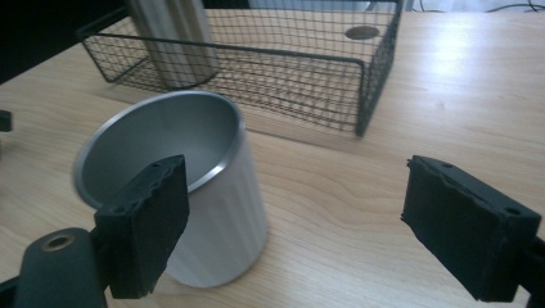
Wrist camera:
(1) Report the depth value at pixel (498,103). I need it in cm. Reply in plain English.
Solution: Pixel (498,103) has a depth from the camera of 27.0 centimetres.
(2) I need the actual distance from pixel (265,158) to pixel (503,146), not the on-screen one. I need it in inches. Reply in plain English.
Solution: A straight line from pixel (265,158) to pixel (503,146) would be 8.0 inches long.
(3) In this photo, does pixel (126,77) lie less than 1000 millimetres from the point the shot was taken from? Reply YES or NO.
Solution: YES
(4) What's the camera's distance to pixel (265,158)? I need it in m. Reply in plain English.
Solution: Along the camera's viewing axis, pixel (265,158) is 0.264 metres out.
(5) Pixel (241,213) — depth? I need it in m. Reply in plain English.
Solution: The camera is separated from pixel (241,213) by 0.149 metres.
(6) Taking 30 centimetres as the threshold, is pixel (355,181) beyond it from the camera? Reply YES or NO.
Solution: NO
